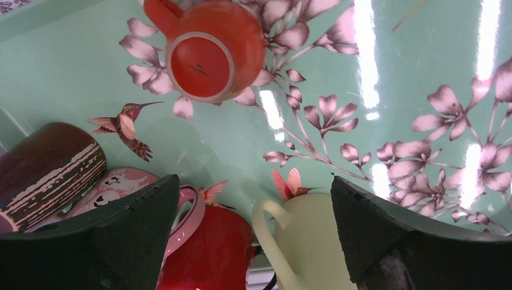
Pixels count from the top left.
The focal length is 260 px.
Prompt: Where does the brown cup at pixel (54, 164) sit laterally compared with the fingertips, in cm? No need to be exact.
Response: left by 16

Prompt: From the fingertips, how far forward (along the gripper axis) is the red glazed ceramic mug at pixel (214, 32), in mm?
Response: 51

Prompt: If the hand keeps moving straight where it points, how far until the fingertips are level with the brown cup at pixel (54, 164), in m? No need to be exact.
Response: 0.04

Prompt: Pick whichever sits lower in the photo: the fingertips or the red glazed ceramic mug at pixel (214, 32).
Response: the fingertips

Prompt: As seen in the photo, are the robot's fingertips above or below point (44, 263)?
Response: above

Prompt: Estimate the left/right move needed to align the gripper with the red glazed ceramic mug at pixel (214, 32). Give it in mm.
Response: left by 20

